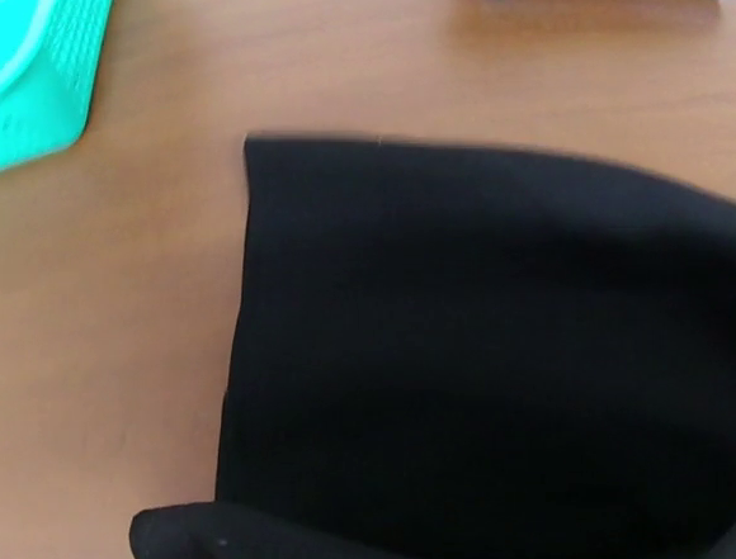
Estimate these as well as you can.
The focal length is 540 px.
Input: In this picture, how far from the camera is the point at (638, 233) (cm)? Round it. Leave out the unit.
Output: 24
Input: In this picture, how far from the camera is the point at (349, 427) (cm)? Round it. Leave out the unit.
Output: 23
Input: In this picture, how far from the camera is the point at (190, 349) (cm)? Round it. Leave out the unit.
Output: 25
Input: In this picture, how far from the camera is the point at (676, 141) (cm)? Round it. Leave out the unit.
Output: 27
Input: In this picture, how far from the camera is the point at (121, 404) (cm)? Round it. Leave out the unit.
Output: 24
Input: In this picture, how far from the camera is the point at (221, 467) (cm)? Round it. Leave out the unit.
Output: 23
